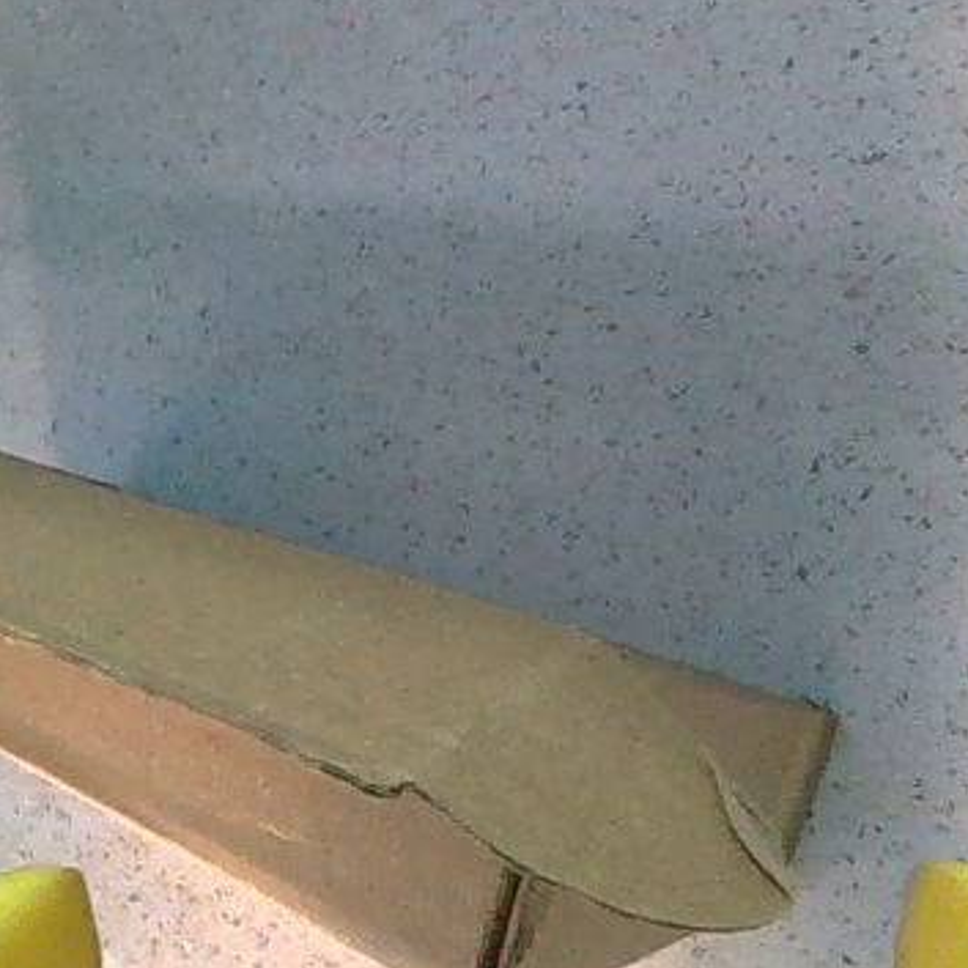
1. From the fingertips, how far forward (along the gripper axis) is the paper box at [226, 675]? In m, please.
That'd be 0.049 meters.
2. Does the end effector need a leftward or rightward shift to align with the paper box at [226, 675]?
Left!
